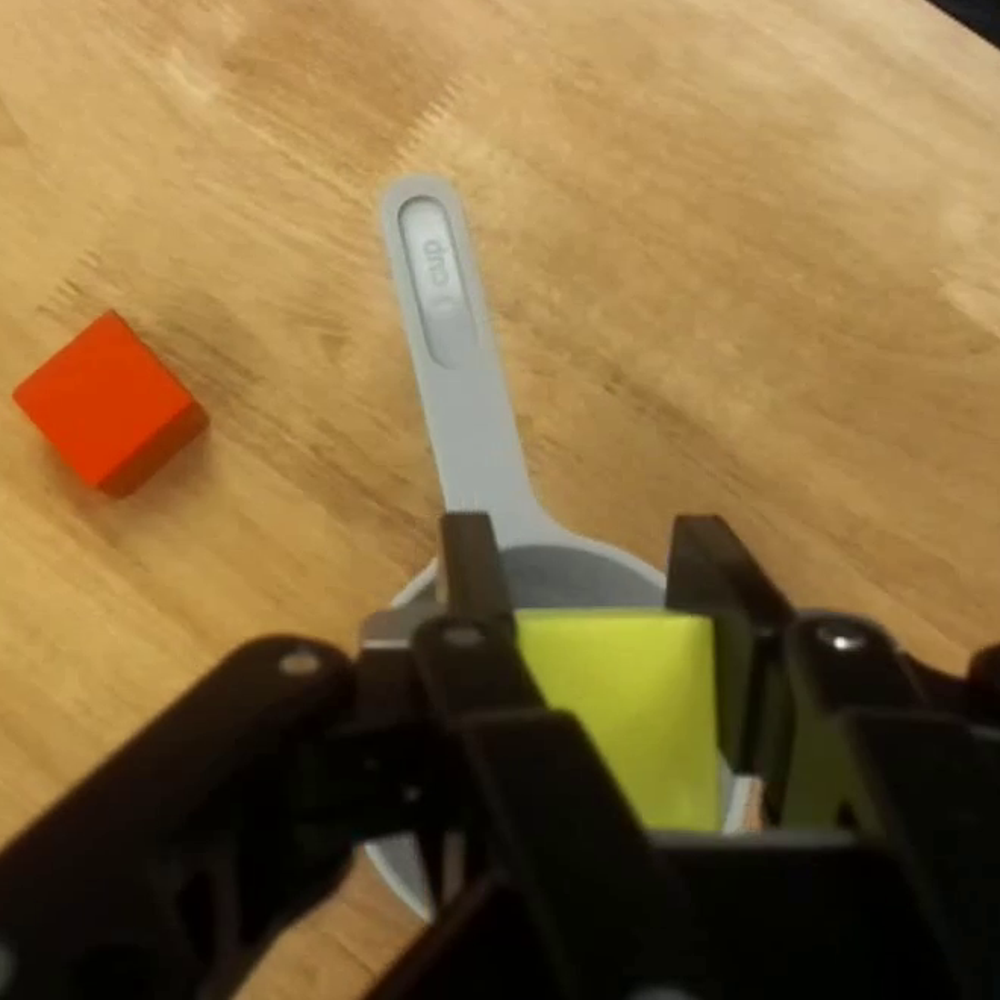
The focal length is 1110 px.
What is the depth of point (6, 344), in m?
0.30
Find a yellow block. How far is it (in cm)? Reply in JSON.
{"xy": [621, 661], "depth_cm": 14.6}
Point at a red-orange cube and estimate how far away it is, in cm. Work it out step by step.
Location: (115, 414)
Endpoints: (58, 453), (160, 362)
Span in the image = √((160 - 58)² + (453 - 362)²) = 137 px
Actual span ≈ 3.3 cm
Depth = focal length · actual span / span in the image = 1110 · 3.3 / 137 = 26.7 cm
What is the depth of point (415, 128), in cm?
31.2
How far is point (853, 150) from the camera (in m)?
0.31
